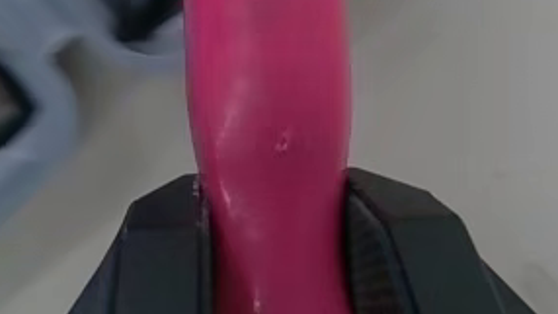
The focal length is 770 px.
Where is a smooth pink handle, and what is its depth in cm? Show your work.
Position in the image: (264, 4)
Endpoints: (188, 37), (346, 31)
Apparent size = √((346 − 188)² + (37 − 31)²) = 158 px
Physical size ≈ 2.0 cm
Distance = focal length × physical size ÷ apparent size = 770 × 2.0 ÷ 158 = 9.7 cm
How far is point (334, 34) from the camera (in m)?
0.094
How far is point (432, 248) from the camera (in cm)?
7.3
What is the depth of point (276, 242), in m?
0.086
